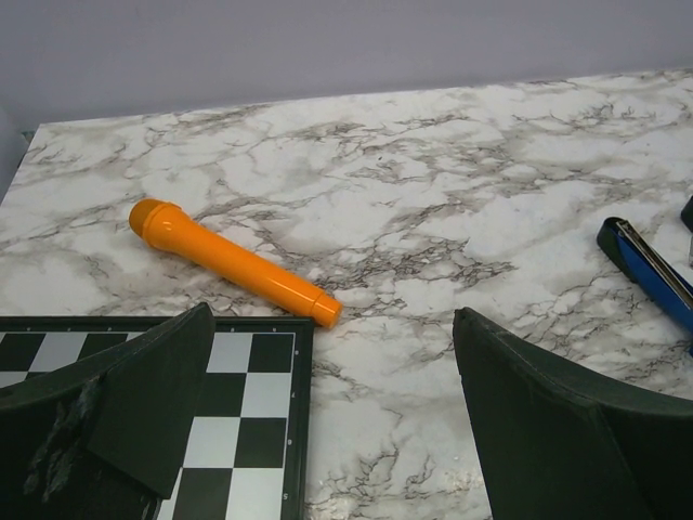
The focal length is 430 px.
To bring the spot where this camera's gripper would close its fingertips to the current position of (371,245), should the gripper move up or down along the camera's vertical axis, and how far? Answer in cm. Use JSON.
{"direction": "up", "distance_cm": 3.9}

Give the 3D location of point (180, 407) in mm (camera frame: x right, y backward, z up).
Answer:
(-49, -121, -41)

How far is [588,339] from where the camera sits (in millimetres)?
376

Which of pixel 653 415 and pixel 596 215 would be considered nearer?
pixel 653 415

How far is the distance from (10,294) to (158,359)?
16.25 inches

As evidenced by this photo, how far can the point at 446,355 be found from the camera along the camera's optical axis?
1.210 feet

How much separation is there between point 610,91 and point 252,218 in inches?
21.54

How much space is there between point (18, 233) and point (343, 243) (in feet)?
1.160

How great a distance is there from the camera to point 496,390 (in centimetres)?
10.6

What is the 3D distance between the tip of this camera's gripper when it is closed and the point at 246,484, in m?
0.204

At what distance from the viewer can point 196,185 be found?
49.9cm

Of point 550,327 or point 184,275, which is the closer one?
point 550,327

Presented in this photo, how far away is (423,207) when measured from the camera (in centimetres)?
47.4

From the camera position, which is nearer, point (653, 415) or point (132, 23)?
point (653, 415)

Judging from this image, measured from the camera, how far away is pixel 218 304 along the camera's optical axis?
0.400 m

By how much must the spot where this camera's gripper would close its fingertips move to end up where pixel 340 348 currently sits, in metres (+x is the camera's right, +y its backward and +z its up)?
(-0.001, -0.224, -0.054)

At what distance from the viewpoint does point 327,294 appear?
16.04 inches

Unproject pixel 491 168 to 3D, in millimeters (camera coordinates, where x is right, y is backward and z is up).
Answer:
(172, -512, 117)

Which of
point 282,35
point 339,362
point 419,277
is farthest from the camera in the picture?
point 282,35

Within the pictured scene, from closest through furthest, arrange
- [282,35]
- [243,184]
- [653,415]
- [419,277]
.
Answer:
[653,415], [419,277], [243,184], [282,35]

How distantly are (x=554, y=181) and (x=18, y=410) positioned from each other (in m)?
0.538

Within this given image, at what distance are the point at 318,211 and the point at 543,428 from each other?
40.7cm

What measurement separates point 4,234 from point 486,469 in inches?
21.29

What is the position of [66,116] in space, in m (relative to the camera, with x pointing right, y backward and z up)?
(-0.392, -0.581, 0.206)

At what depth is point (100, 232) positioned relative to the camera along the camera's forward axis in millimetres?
456

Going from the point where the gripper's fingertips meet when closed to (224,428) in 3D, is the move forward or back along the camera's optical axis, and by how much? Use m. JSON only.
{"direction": "forward", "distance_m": 0.163}

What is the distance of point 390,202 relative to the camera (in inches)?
18.86
